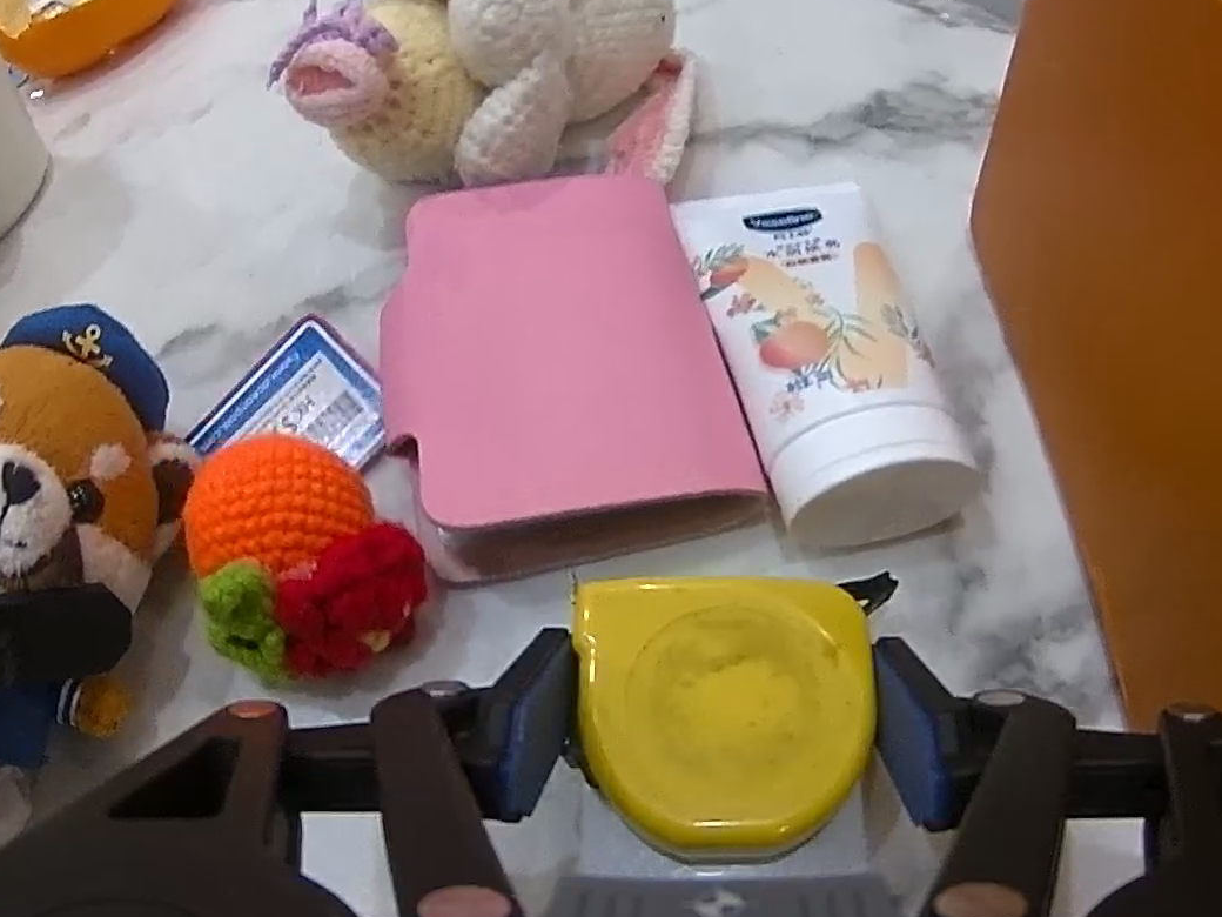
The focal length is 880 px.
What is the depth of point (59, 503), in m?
0.13
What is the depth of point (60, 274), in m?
0.24
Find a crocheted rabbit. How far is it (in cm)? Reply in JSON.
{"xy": [489, 42], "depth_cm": 20.5}
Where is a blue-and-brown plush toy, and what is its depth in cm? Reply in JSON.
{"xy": [32, 467], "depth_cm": 12.8}
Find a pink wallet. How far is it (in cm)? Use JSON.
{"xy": [554, 377], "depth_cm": 18.7}
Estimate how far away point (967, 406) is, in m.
0.21
